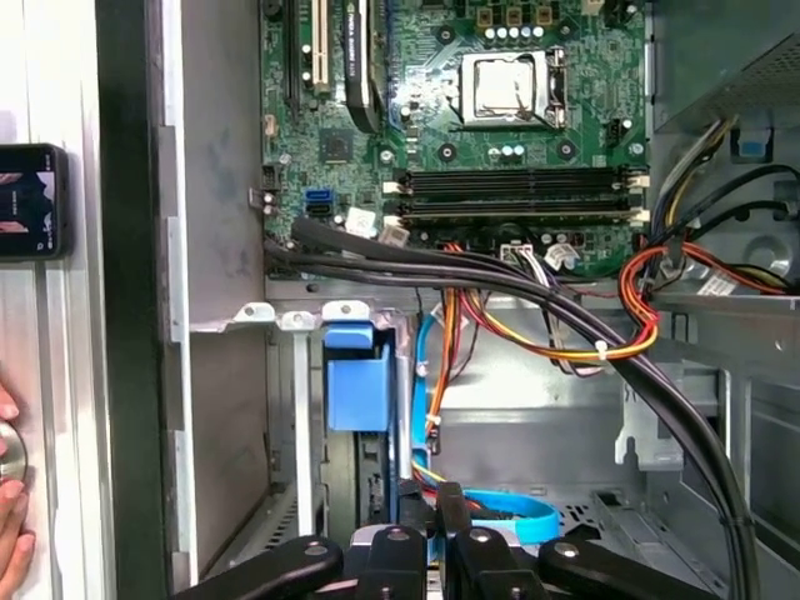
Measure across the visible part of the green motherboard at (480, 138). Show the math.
Real size ≈ 24.2 cm
Edge pixels: (264, 138), (645, 138)
Size in the image = 645 − 264 = 381 px
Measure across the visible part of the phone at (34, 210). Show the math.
Real size ≈ 7.8 cm
Edge pixels: (34, 259), (35, 144)
Size in the image = √((35 − 34)² + (259 − 144)²) = 115 px
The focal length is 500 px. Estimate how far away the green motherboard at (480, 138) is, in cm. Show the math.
Distance from the camera = focal length × real size / size in the image = 500 × 24.2 / 381 = 31.8 cm
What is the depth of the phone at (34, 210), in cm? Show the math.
Distance from the camera = focal length × real size / size in the image = 500 × 7.8 / 115 = 33.9 cm
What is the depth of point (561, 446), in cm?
33.2
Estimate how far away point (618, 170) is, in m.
0.298
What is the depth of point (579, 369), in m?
0.287
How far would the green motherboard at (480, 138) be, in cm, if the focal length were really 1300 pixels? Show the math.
Distance from the camera = focal length × real size / size in the image = 1300 × 24.2 / 381 = 82.6 cm
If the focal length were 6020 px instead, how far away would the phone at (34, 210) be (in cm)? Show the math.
Distance from the camera = focal length × real size / size in the image = 6020 × 7.8 / 115 = 408.3 cm
